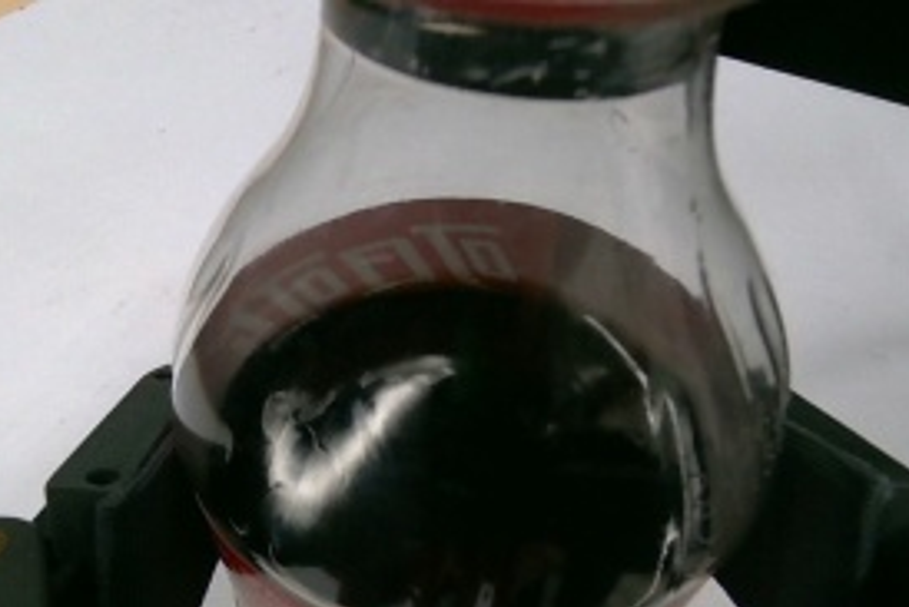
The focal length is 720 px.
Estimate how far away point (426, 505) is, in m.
0.064
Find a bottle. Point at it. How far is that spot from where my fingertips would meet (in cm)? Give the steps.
Where the fingertips would meet: at (466, 411), depth ≈ 11.2 cm
Bottle: at (482, 386), depth ≈ 6.2 cm
Ahead = object depth - fingertip depth = 6.2 - 11.2 = -5.0 cm
Right of the fingertips ≈ -0.3 cm
Down from the fingertips ≈ -0.3 cm
Distance = √(ahead² + right² + down²) = √((-5.0)² + (-0.3)² + (-0.3)²) = 5.0 cm
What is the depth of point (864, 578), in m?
0.074
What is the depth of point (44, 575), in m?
0.064
